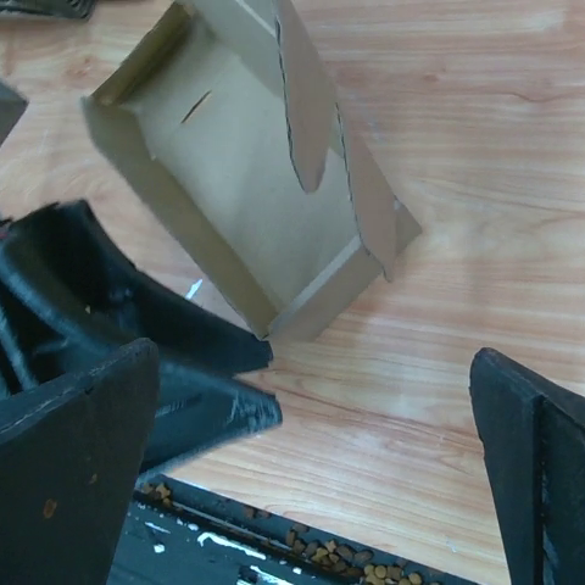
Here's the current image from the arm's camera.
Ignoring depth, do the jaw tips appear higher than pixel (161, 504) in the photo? Yes.
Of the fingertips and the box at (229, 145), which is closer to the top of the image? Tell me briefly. The box at (229, 145) is nearer the top of the image than the fingertips.
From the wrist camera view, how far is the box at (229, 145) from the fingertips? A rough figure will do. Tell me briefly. The gap between the jaw tips and the box at (229, 145) is about 23 cm.
